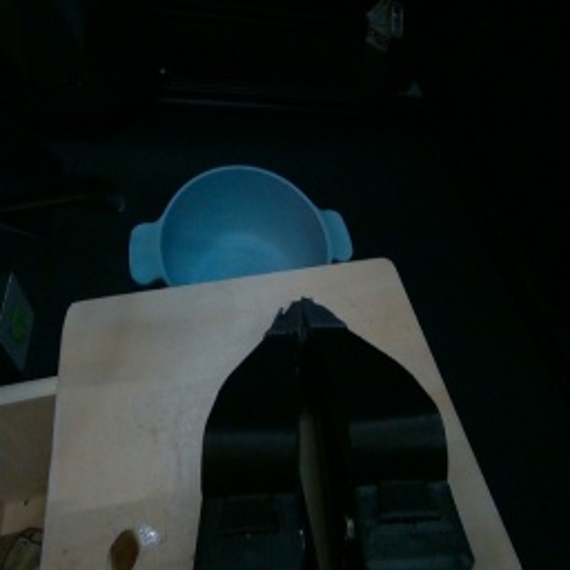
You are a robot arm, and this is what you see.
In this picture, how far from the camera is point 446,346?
About 287 mm.
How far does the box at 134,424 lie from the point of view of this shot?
About 114 mm.
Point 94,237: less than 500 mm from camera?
Yep.
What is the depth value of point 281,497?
About 71 mm.
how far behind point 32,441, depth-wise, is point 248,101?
About 243 mm.
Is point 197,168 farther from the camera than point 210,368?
Yep.
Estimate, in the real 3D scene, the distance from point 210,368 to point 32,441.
About 100 mm.
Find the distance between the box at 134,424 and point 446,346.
About 252 mm.
